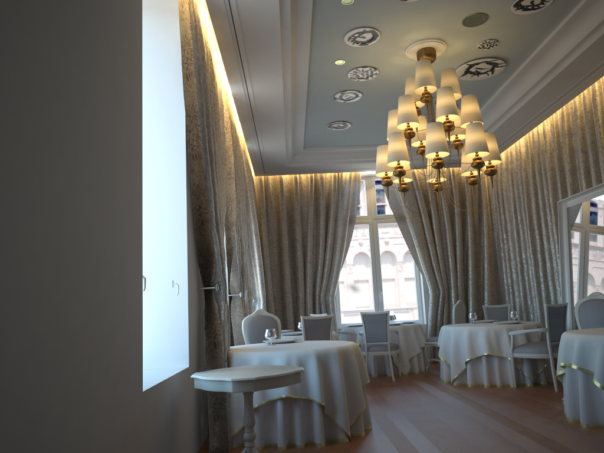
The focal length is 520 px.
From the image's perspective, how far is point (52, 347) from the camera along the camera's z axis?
1.93m

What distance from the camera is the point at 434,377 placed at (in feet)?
27.8

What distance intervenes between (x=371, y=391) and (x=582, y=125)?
4989mm

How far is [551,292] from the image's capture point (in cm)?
881

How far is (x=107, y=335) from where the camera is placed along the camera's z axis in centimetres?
250

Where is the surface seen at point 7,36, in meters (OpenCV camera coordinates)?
(-0.96, -0.62, 1.72)

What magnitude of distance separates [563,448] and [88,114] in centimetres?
420

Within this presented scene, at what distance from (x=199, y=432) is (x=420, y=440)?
77.7 inches

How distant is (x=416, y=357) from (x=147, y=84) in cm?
663

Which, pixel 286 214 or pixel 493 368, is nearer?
pixel 493 368

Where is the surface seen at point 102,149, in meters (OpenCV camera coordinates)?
(-0.97, -0.38, 2.56)

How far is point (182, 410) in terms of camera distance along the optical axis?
4.06 m

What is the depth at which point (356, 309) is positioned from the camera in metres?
17.6

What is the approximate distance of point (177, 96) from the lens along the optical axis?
4762 mm

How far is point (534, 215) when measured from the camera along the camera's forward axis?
9.22m

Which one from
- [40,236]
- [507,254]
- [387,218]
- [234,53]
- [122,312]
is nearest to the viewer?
[40,236]

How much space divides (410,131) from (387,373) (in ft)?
15.4

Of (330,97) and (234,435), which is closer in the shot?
(234,435)

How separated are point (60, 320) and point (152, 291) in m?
2.51

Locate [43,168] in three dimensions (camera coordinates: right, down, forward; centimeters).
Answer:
(-95, -21, 193)

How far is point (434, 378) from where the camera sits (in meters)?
8.33

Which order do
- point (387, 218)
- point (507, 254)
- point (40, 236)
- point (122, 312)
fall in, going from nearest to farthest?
point (40, 236) → point (122, 312) → point (507, 254) → point (387, 218)

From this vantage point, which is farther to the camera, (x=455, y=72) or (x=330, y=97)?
(x=330, y=97)
